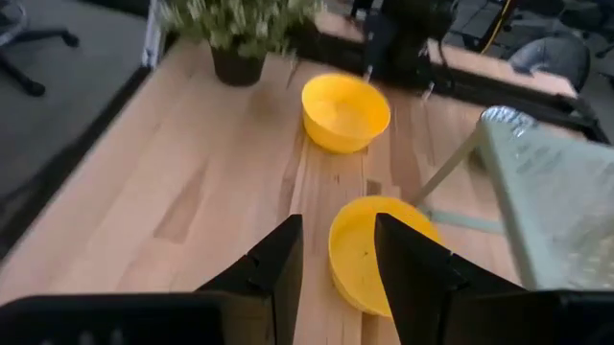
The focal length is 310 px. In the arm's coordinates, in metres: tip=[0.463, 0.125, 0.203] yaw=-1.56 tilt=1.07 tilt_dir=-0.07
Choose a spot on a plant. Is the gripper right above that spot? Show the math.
Plant: pixel (236, 28)
Where the gripper would land: below the picture
Error right in the picture: about -0.083 m
Error up in the picture: about 0.269 m
Picture right, in the arm's axes = (cos(yaw), sin(yaw)) = (cos(-1.56), sin(-1.56)) = (0.011, -1.000)
Picture up, in the arm's axes = (-sin(yaw), cos(yaw)) = (1.000, 0.011)
Move = error right * picture right + error up * picture up = -0.083 * (0.011, -1.000) + 0.269 * (1.000, 0.011) = (0.268, 0.086) m
Target = tip + move = (0.463, 0.125) + (0.268, 0.086) = (0.731, 0.211) m
Distance to move = sqrt(0.268^2 + 0.086^2) = 0.281 m
Lined up (within 0.02 m)? 0.281 >= 0.02, so no
